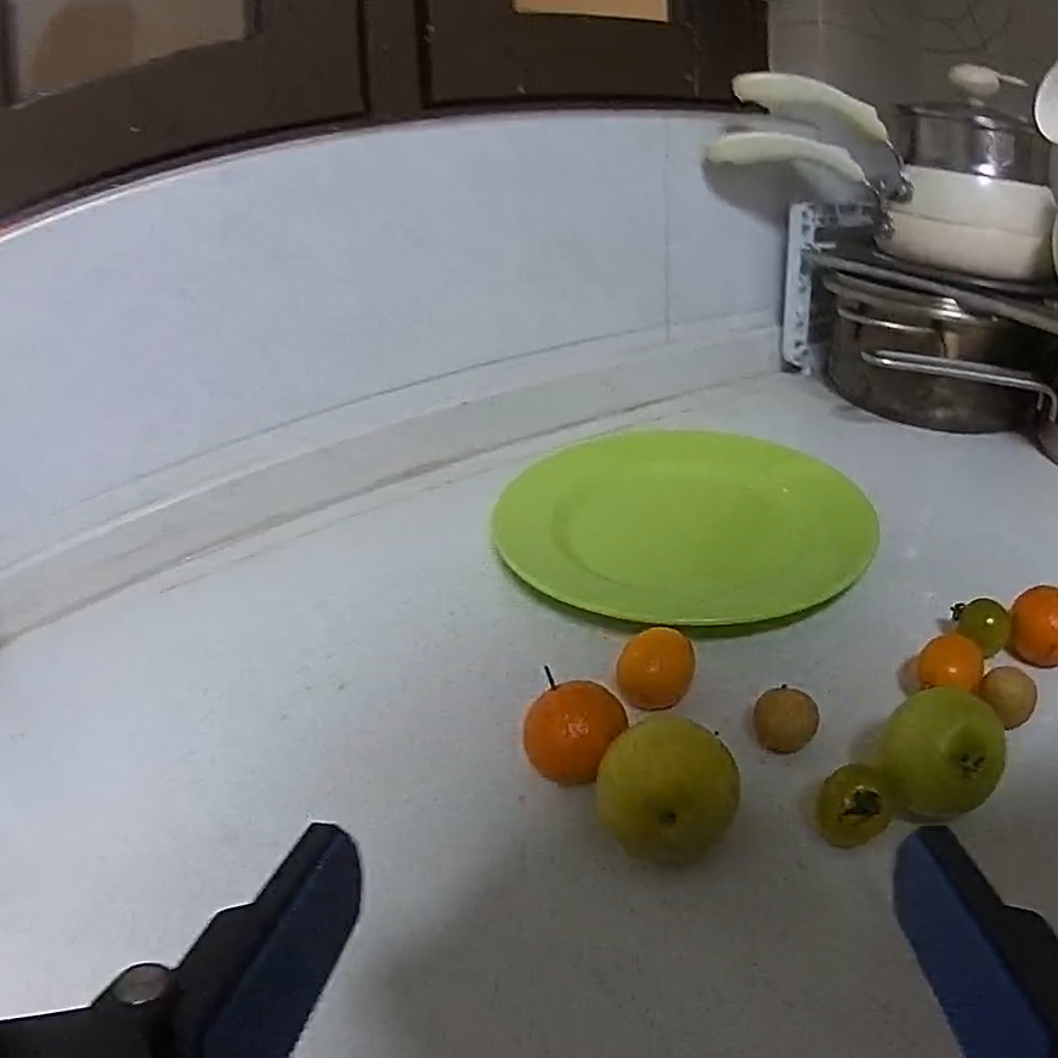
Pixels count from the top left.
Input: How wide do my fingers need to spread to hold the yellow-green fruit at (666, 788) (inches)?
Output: 1.9
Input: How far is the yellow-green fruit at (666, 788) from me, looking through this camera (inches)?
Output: 9.4
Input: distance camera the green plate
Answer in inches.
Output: 17.2
